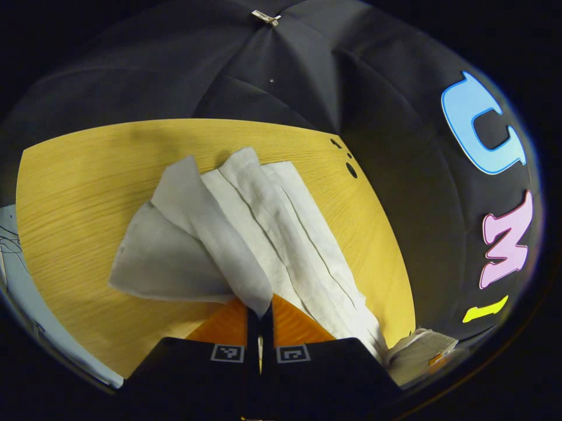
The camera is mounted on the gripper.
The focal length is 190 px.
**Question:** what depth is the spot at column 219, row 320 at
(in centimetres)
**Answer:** 8.4 centimetres

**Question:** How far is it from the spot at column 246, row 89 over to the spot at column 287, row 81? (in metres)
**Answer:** 0.127 metres

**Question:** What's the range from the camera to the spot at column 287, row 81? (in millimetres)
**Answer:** 435 millimetres

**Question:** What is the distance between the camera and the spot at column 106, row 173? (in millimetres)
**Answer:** 93 millimetres

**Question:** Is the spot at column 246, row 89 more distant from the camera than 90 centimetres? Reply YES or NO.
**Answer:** NO

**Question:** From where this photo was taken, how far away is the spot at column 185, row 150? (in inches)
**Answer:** 6.0 inches

